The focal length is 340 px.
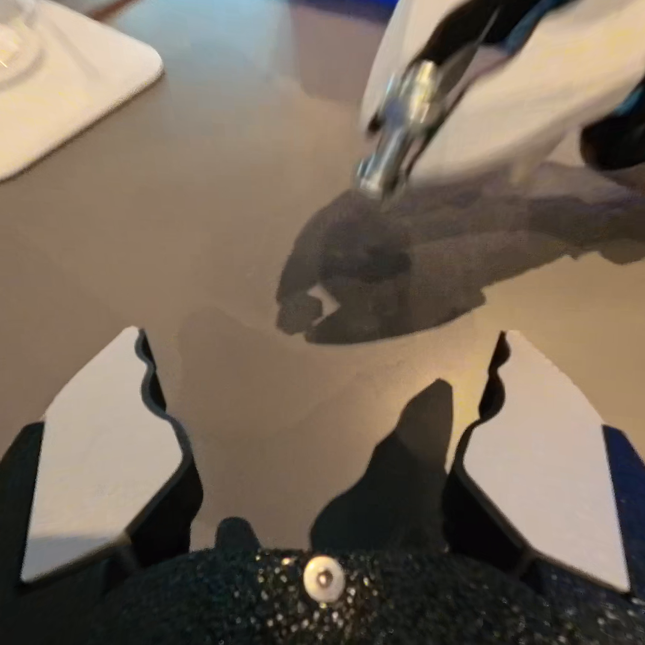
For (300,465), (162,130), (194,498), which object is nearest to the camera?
(194,498)

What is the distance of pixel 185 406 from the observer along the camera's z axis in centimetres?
15.4

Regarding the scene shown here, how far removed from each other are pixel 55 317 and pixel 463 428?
0.671ft

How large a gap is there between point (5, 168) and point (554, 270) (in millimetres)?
329

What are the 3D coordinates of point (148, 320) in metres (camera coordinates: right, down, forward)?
(-0.088, 0.000, 0.174)

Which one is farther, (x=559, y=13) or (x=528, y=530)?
(x=559, y=13)

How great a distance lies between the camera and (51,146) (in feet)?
0.743

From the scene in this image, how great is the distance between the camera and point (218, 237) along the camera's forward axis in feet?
0.654

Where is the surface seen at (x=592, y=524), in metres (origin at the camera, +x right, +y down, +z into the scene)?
(0.048, 0.036, 0.059)

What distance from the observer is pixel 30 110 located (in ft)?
0.791

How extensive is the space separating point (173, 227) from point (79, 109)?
12.7 cm

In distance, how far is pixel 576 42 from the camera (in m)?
0.087

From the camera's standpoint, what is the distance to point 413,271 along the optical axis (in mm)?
191

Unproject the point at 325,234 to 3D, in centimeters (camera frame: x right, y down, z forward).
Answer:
(0.2, -5.0, 20.2)

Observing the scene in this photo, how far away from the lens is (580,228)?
20.7 cm

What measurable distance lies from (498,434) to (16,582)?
0.091 meters

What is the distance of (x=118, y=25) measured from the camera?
299mm

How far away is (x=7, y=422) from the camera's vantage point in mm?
149

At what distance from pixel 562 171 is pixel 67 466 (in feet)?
0.952

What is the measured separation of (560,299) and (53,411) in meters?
0.219

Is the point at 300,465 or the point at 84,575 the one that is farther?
the point at 300,465

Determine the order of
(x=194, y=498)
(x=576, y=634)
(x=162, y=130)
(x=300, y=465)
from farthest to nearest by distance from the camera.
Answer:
(x=162, y=130) > (x=300, y=465) > (x=194, y=498) > (x=576, y=634)

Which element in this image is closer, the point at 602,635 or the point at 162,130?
the point at 602,635
